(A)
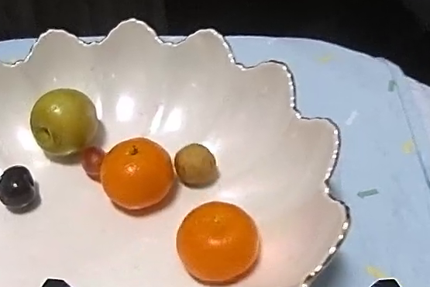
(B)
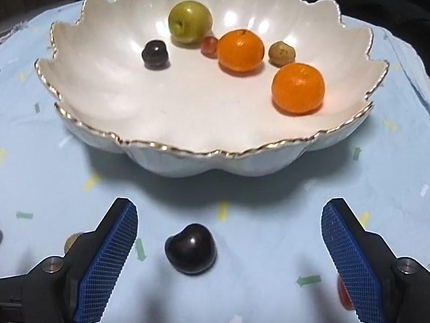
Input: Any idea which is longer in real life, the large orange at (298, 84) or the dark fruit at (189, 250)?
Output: The large orange.
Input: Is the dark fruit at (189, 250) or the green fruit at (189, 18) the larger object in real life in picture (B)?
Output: The green fruit.
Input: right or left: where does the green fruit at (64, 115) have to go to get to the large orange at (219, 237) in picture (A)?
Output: Right.
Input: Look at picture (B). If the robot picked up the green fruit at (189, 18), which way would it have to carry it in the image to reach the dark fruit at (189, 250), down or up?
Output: Down.
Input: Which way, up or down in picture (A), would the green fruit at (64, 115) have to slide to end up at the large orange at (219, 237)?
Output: Down.
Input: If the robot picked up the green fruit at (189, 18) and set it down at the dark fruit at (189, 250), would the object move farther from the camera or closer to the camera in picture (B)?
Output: Closer.
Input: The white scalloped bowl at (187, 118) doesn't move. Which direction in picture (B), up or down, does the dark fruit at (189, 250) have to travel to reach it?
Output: Up.
